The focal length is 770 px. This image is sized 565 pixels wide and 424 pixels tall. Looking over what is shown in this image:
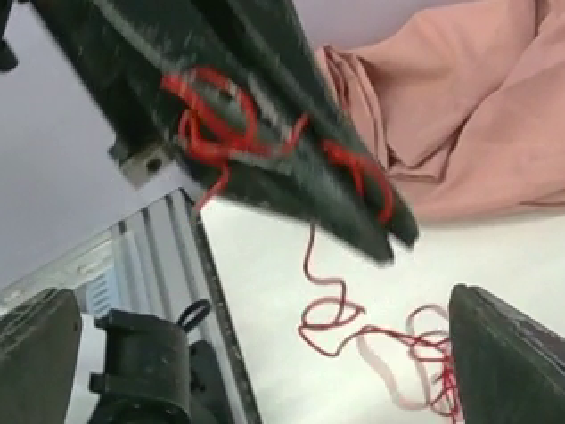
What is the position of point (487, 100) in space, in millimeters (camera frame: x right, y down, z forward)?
(171, -93, 648)

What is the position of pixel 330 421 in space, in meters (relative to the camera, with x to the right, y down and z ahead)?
(0.036, 0.157, 0.576)

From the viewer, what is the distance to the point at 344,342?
615 mm

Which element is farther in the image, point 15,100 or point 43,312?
point 15,100

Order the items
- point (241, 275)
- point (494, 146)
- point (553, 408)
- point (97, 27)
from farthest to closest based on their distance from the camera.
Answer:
point (241, 275), point (494, 146), point (97, 27), point (553, 408)

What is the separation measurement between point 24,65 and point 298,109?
1.805 ft

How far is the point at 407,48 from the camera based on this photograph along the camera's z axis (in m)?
0.732

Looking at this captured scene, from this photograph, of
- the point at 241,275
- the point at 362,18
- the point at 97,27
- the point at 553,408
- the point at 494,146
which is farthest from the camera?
the point at 362,18

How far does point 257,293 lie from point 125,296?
150mm

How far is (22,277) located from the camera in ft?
2.805

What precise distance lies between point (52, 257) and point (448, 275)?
1.486ft

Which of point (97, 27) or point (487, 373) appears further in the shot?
point (97, 27)

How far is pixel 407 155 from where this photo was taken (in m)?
0.677

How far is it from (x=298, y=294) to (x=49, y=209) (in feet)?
1.001

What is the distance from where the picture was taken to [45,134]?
2.468 feet

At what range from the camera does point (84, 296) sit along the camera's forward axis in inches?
30.90

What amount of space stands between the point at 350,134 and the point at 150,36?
6.1cm

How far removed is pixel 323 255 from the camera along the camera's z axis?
2.243ft

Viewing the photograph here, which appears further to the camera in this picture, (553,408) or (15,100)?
(15,100)

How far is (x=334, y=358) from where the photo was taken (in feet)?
2.002

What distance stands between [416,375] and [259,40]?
1.338 ft

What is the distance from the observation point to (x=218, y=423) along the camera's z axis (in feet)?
1.945

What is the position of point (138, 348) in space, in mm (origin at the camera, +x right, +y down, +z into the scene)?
(-97, 91, 514)
